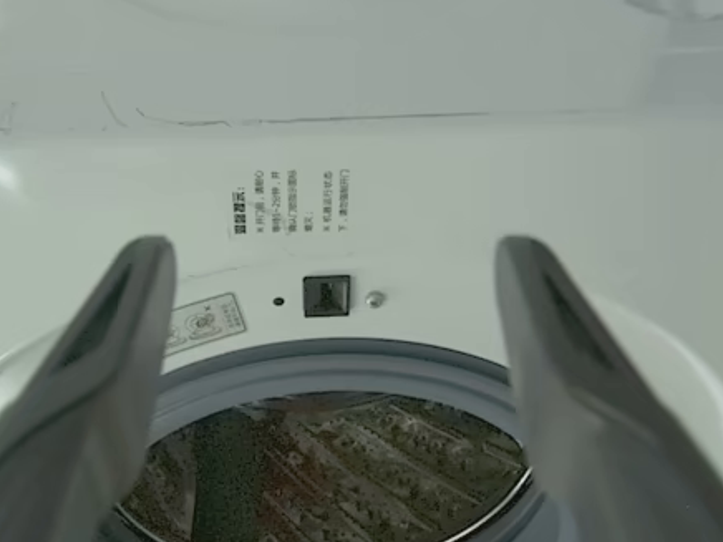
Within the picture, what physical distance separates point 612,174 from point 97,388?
11.08 inches

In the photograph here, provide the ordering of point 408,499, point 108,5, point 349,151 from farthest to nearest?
point 408,499 > point 108,5 > point 349,151

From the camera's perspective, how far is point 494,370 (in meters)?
0.423

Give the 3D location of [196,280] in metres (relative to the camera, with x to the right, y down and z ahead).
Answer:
(-0.074, 0.004, 0.367)

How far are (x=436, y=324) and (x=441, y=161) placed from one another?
105 millimetres

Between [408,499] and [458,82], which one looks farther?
[408,499]

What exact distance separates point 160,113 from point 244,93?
1.40 inches

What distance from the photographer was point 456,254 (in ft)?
1.140

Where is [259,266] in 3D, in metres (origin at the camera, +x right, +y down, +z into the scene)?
(-0.042, -0.002, 0.340)

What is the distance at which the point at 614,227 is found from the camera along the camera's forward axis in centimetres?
34.9

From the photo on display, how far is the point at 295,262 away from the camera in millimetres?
366

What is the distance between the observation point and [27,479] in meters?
0.078

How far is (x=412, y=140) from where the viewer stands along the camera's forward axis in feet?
1.025

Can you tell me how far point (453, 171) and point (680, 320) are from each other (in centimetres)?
14.1

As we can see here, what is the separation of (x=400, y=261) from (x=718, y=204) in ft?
0.446

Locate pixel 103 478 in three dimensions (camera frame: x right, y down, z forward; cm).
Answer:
(-2.7, 2.2, 8.7)

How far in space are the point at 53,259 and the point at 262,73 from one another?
115 millimetres

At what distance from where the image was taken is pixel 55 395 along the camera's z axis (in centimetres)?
8.6

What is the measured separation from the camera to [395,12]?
39.8 centimetres

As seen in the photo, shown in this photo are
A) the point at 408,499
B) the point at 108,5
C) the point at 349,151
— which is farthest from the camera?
the point at 408,499

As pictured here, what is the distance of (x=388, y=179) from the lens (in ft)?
1.058

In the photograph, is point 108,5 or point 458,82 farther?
point 108,5
